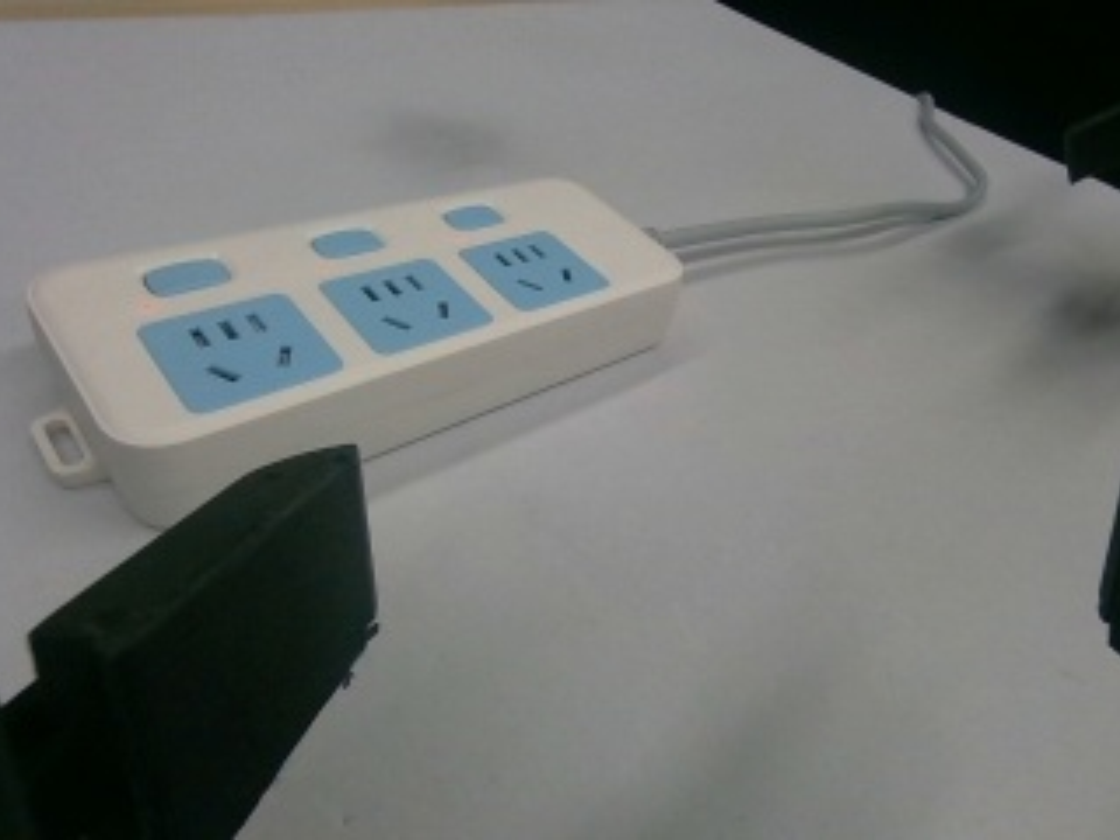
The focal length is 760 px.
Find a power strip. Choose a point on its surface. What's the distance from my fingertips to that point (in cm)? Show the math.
Where the fingertips would meet: at (730, 470), depth ≈ 11.4 cm
Power strip: at (351, 330), depth ≈ 19.0 cm
Ahead = object depth − fingertip depth = 19.0 − 11.4 = 7.6 cm
Right of the fingertips ≈ -8.8 cm
Down from the fingertips ≈ -3.0 cm
Distance = √(ahead² + right² + down²) = √(7.6² + (-8.8)² + (-3.0)²) = 12.0 cm
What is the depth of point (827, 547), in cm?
21.3
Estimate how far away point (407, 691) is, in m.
0.156
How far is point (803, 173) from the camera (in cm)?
41.0
